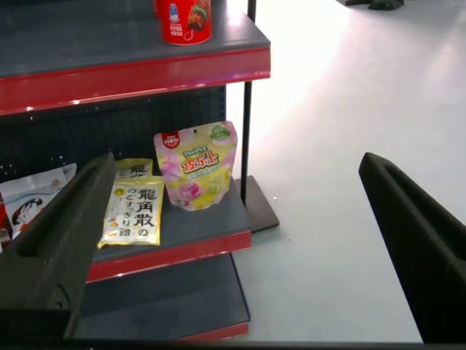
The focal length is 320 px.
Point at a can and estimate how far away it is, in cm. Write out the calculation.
Pixel: (183, 14)
Edge pixels: (161, 22), (211, 22)
Apparent size = 211 - 161 = 50 px
True size ≈ 6.2 cm
Depth = focal length * true size / apparent size = 320 * 6.2 / 50 = 39.7 cm
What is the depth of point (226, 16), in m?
0.482
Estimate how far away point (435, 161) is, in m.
1.720
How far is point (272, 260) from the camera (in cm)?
128.4
